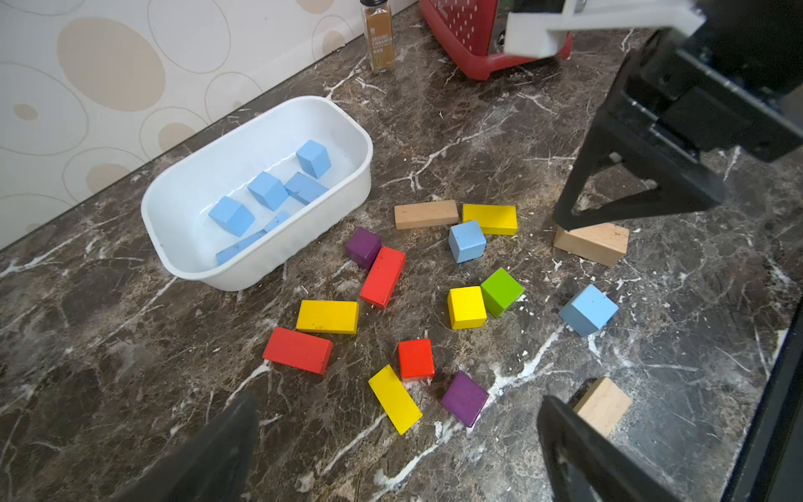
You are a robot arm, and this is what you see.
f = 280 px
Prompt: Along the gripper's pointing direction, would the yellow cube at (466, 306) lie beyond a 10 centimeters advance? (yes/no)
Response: yes

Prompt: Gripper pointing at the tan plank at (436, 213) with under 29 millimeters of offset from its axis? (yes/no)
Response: no

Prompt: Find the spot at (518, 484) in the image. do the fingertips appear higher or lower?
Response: Higher.

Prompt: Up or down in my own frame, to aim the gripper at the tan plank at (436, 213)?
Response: Down.

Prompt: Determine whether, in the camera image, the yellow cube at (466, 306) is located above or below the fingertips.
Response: Above.

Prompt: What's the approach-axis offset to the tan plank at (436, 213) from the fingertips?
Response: 255 millimeters forward.

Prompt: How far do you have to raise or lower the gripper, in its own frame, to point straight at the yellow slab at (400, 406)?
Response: 138 millimeters down.

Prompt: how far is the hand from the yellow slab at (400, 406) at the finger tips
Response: Approximately 169 millimeters.

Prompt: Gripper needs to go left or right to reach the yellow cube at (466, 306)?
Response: Right!

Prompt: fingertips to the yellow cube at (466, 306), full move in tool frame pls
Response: 65 millimeters right; 76 millimeters down; 152 millimeters forward.

